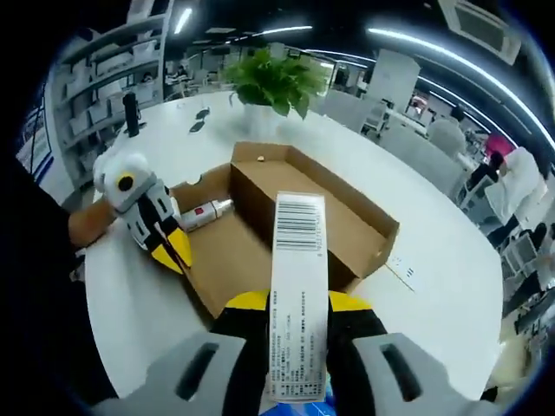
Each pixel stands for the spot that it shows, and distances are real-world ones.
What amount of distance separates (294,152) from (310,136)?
0.361 metres

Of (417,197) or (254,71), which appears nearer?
(254,71)

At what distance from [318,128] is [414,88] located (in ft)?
15.018

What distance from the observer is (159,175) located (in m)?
0.421

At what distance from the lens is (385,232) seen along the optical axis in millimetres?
314

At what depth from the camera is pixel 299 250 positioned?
9.6cm

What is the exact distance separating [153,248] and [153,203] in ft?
0.210

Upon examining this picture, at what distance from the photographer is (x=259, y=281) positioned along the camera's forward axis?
27.4cm

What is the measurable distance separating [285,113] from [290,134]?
15.6cm

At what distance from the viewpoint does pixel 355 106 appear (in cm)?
143.0

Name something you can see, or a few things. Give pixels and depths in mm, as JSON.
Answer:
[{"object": "open cardboard shoe box", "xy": [347, 227], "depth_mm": 297}, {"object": "potted plant", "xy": [276, 82], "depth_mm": 484}, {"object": "small red-labelled tube", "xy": [204, 211], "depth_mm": 317}, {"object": "long white carton", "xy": [299, 286], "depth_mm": 88}]

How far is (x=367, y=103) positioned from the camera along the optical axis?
1.353 metres

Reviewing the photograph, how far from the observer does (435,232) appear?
433 mm

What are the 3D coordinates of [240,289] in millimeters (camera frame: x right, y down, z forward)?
(-76, 120, 258)

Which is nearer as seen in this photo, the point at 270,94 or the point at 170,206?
the point at 170,206

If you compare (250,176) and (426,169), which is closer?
(250,176)

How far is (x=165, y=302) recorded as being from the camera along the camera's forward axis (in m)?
0.219

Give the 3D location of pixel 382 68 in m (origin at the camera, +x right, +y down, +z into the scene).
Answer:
(2.382, -3.668, 3.145)
